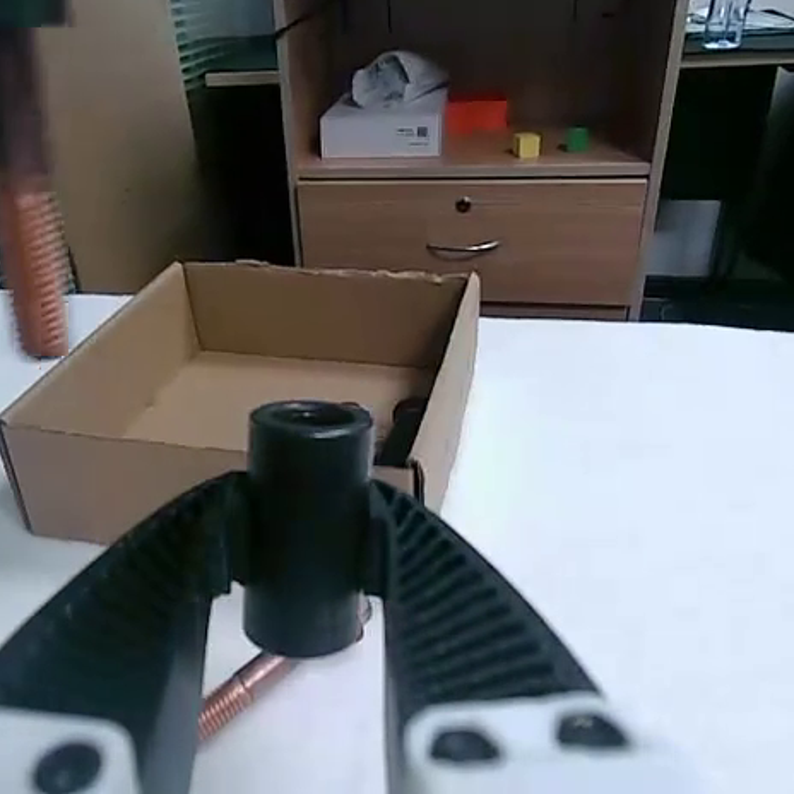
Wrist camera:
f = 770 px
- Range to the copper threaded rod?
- 8.7 inches
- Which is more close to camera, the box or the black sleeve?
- the black sleeve
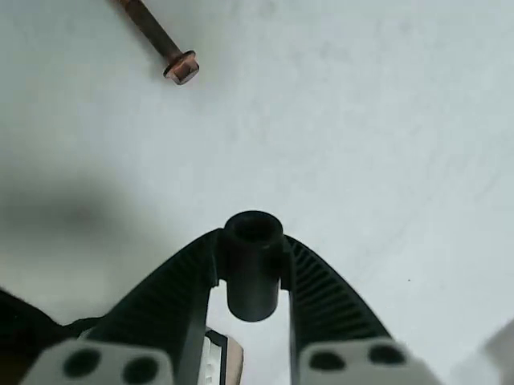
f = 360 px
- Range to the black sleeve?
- 4.9 inches
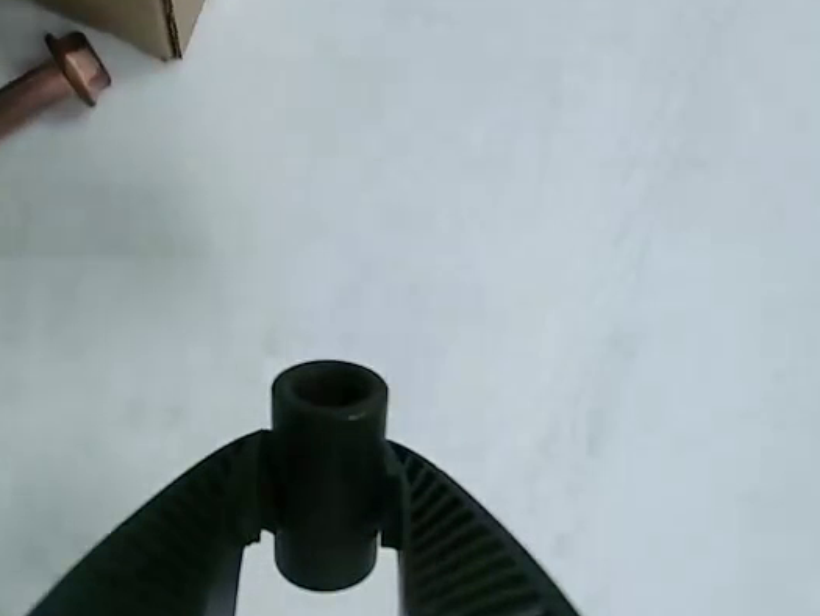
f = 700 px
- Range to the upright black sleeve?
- 4.7 inches
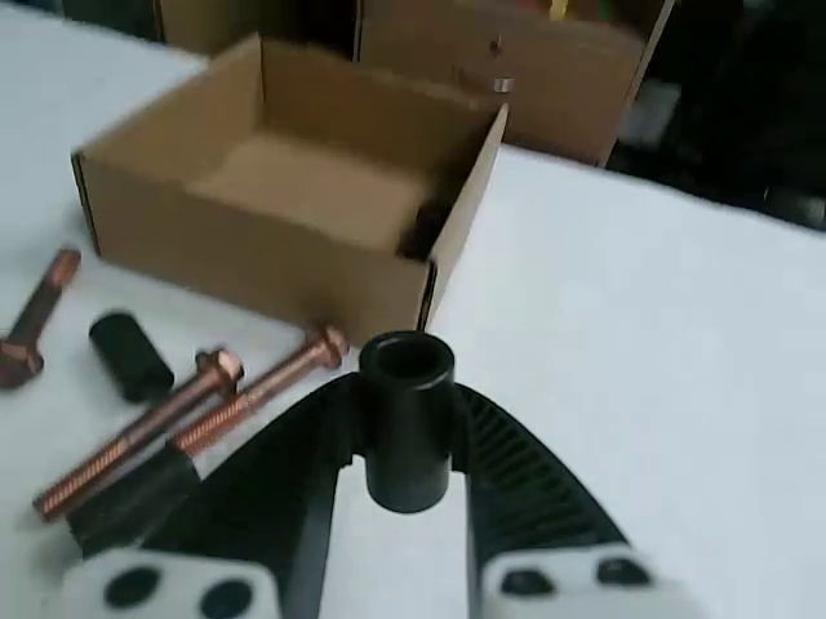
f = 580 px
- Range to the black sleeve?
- 4.4 inches
